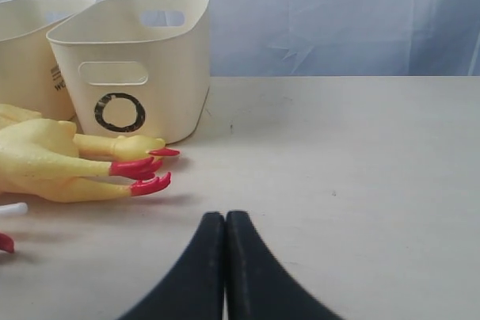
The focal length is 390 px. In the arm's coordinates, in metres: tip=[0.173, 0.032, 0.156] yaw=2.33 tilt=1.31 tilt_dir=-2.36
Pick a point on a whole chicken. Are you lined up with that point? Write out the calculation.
Whole chicken: at (37, 161)
Spot straight below the gripper: below the image
Offset right in the image ≈ -0.185 m
Offset up in the image ≈ 0.214 m
Image right, in the arm's axes = (cos(yaw), sin(yaw)) = (cos(2.33), sin(2.33)) = (-0.688, 0.725)
Image up, in the arm's axes = (-sin(yaw), cos(yaw)) = (-0.725, -0.688)
Move = offset right × image right + offset up × image up = -0.185 × (-0.688, 0.725) + 0.214 × (-0.725, -0.688) = (-0.028, -0.281) m
Goal = tip + move = (0.173, 0.032) + (-0.028, -0.281) = (0.145, -0.249) m
Length of the move = √((-0.028)² + (-0.281)²) = 0.282 m
Lined up (within 0.02 m)? 0.282 ≥ 0.02, so no
